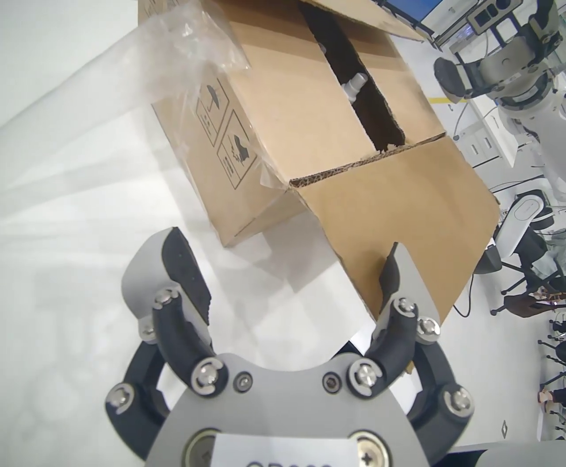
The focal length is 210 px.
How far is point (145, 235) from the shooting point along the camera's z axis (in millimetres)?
218

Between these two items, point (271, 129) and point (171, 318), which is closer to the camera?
point (171, 318)

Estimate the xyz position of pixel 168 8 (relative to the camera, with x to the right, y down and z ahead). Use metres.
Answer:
(-0.086, -0.161, 0.137)

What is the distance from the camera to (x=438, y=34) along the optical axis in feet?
13.246

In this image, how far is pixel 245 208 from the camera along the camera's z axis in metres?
0.170

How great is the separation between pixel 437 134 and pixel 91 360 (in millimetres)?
446

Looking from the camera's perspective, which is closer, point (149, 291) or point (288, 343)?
point (149, 291)

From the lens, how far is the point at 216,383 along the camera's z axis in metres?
0.061

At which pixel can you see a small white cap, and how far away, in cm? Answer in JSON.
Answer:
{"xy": [353, 86], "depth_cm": 24.4}

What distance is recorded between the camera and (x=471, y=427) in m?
1.364

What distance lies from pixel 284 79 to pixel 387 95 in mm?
148

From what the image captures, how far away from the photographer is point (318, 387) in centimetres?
6.2

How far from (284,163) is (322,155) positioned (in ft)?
0.113

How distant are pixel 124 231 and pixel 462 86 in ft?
1.435

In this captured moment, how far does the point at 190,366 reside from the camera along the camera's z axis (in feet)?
0.213

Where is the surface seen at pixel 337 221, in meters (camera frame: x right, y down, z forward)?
(0.031, -0.007, 0.133)

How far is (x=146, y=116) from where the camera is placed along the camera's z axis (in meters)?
0.250

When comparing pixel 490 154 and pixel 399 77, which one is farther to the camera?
pixel 490 154
